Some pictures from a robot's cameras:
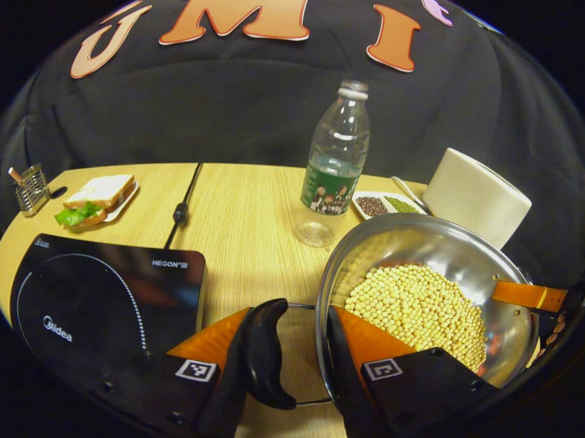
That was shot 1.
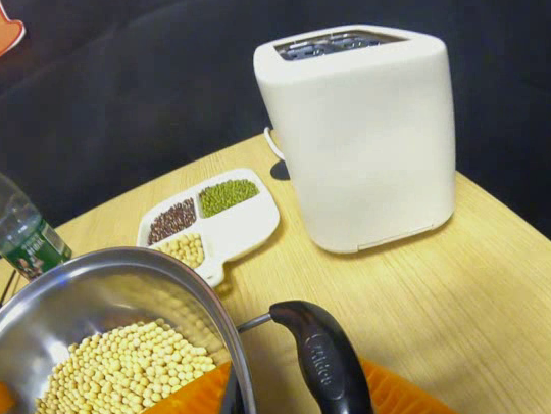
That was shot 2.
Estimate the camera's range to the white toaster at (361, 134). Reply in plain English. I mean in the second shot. Looks like 0.170m.
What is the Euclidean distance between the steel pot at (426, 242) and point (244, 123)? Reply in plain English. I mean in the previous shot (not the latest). Roughly 0.444m.
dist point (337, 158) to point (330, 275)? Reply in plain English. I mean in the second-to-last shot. ~0.104m
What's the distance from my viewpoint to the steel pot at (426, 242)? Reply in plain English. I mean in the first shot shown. Somewhere near 0.178m.
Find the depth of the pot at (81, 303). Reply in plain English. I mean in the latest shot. Looks like 0.208m.
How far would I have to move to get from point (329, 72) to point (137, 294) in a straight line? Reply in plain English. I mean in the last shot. Looks like 0.197m.
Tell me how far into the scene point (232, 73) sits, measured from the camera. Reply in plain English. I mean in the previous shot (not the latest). About 0.341m from the camera.
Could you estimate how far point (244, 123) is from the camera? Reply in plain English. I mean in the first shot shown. Roughly 0.427m.
